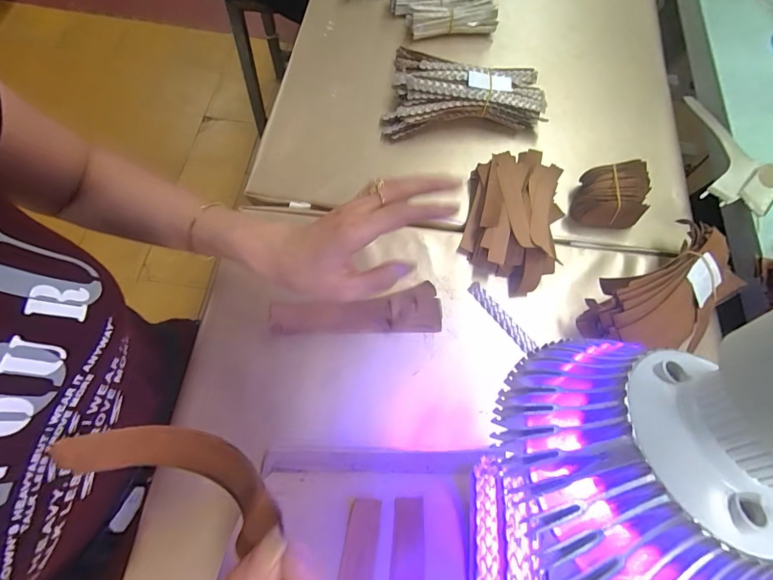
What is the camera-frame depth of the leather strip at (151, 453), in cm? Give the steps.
Edges: (60, 439), (261, 541)
True size across the view ≈ 11.5 cm
Size in the image = √((261 − 60)² + (541 − 439)²) = 225 px
Focal length ≈ 380 px
Distance from the camera = focal length × true size / size in the image = 380 × 11.5 / 225 = 19.4 cm
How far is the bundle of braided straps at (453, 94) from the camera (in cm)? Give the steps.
Edges: (380, 118), (547, 118)
True size across the view ≈ 20.9 cm
Size in the image = 547 − 380 = 167 px
Distance from the camera = focal length × true size / size in the image = 380 × 20.9 / 167 = 47.6 cm
